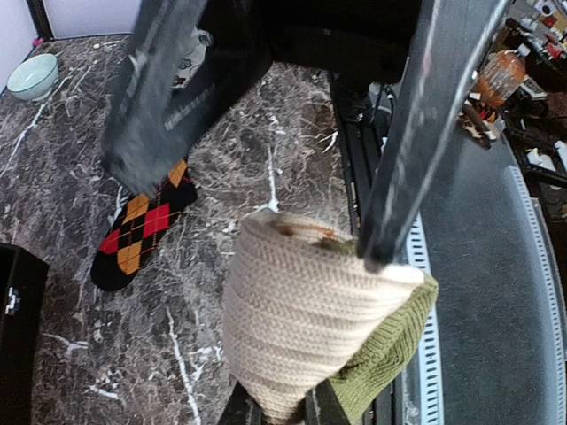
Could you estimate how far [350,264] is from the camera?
0.06m

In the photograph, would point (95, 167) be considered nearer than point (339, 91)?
Yes

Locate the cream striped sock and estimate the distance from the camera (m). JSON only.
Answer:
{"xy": [301, 320], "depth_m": 0.065}

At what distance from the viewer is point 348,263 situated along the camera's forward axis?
62mm

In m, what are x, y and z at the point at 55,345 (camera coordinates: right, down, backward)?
(-0.277, 0.165, -0.286)

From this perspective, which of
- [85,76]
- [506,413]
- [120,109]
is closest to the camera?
[120,109]

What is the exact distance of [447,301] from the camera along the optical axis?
0.40 metres

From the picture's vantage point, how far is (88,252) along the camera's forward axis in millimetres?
347

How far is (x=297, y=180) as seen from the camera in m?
0.45

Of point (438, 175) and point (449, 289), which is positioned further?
point (438, 175)

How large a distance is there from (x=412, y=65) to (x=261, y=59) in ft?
0.23

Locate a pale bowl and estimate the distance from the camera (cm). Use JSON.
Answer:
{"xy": [31, 74], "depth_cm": 40.6}

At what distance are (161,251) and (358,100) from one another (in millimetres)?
438

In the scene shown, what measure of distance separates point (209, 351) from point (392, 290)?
314 mm

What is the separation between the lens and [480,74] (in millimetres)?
658

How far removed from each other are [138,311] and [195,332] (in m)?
0.07

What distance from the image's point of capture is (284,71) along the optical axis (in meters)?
0.56

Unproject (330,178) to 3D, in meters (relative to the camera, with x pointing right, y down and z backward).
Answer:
(0.082, -0.054, -0.459)

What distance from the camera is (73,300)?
0.32 metres
